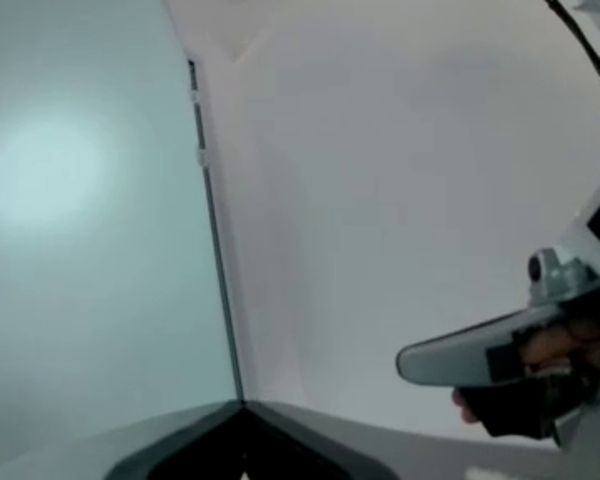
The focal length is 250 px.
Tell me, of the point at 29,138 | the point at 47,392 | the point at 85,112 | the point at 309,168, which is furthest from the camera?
the point at 309,168

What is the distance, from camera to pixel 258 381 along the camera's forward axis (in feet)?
2.25

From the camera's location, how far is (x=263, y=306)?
793 mm

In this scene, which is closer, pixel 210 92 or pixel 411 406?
pixel 411 406

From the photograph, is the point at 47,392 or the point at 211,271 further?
the point at 211,271

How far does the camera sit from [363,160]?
760mm

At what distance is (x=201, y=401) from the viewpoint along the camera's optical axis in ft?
1.79

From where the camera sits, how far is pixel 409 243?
675 millimetres

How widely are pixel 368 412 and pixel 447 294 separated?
1.391 ft

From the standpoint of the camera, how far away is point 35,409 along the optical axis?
24.5 centimetres

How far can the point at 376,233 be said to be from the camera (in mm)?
729

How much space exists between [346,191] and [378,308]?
1.160ft

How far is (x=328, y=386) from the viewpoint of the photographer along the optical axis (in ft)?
2.53

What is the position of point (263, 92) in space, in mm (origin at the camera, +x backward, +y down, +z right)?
(-1009, -634, -128)

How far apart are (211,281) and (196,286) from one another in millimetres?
54

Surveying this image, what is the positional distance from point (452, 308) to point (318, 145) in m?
0.63

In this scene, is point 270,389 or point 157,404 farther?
point 270,389

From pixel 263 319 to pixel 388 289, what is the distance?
0.39 m

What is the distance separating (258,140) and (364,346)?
2.826 ft

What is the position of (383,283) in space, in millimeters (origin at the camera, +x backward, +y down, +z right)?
(-707, 116, 235)

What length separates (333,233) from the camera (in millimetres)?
807

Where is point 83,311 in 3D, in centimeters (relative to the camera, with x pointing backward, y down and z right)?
(-39.9, 14.8, -46.6)

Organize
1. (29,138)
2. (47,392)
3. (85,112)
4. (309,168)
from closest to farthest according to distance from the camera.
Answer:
(47,392), (29,138), (85,112), (309,168)
